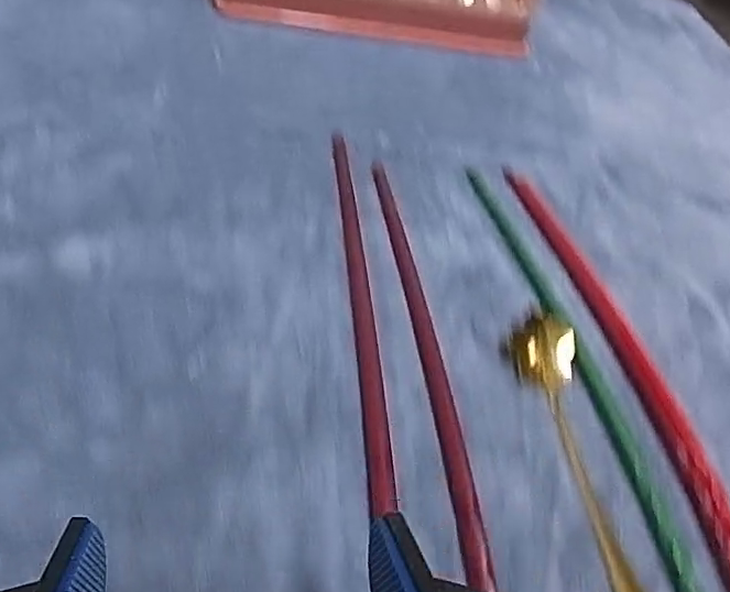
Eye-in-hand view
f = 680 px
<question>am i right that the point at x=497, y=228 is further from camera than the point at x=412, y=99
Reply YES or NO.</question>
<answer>NO.</answer>
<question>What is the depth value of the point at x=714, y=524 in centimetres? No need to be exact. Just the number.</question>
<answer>20</answer>
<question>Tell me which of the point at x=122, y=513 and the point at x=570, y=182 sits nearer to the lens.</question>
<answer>point at x=122, y=513</answer>
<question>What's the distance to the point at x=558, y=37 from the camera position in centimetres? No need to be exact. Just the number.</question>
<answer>43</answer>
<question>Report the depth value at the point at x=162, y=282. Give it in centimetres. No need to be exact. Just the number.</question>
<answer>21</answer>
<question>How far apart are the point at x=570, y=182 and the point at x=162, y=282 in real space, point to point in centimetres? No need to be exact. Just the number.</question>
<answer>20</answer>
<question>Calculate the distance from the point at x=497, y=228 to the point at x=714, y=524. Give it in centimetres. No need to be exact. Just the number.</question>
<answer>14</answer>
